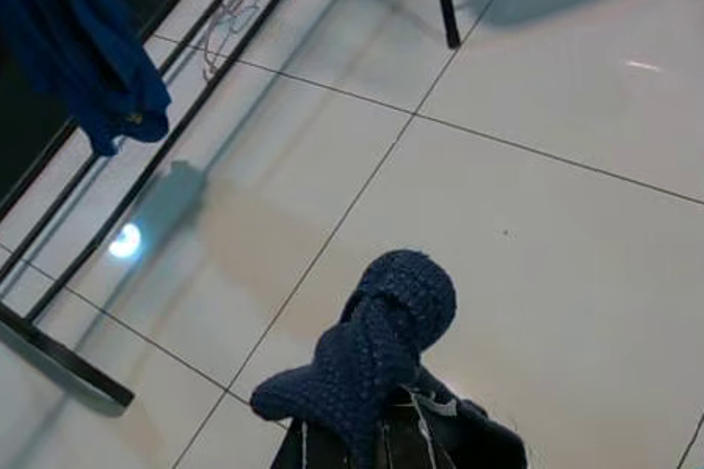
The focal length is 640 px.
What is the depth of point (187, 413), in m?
0.986
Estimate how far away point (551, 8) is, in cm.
110.2
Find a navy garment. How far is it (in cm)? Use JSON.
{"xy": [68, 29], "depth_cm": 84.0}
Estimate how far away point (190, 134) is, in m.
1.221
